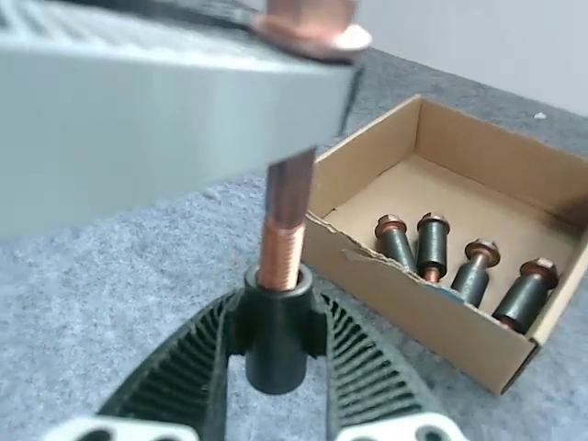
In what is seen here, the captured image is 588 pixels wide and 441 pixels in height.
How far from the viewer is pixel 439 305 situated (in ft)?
0.639

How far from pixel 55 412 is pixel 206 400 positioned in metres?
0.163

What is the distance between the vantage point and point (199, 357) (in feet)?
0.300

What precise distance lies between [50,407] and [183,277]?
93 millimetres

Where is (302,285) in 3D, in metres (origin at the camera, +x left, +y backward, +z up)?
(0.001, -0.109, -0.017)

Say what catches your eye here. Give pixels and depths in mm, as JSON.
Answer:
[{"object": "black sleeve", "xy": [275, 344], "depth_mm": 112}]

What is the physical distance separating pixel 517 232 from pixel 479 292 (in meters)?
0.078

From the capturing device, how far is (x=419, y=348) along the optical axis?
22.1cm

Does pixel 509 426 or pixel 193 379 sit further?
pixel 509 426

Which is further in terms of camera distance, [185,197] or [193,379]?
[185,197]

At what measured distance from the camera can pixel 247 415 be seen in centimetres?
19.7

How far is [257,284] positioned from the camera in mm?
109

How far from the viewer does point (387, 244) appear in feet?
0.831

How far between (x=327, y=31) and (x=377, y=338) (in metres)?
0.069

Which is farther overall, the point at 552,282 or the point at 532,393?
the point at 552,282

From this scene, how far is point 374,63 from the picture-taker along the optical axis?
489mm

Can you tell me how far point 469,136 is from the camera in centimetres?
30.2

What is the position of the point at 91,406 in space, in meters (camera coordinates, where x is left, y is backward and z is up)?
(0.103, -0.200, -0.090)
